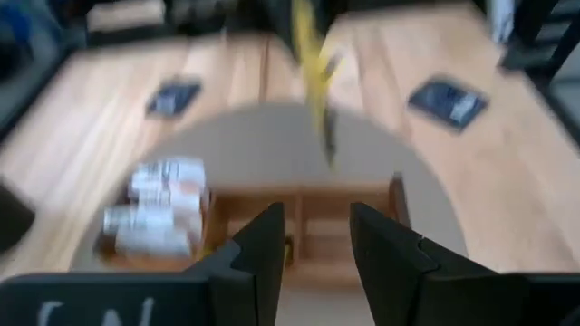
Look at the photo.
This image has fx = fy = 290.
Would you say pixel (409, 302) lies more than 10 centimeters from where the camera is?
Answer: Nope
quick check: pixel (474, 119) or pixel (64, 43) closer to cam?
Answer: Pixel (474, 119)
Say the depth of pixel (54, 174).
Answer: 37.6 centimeters
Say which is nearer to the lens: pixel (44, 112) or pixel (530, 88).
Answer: Pixel (530, 88)
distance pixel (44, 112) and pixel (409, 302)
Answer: 59.0 centimeters
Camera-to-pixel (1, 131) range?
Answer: 43.9 centimeters
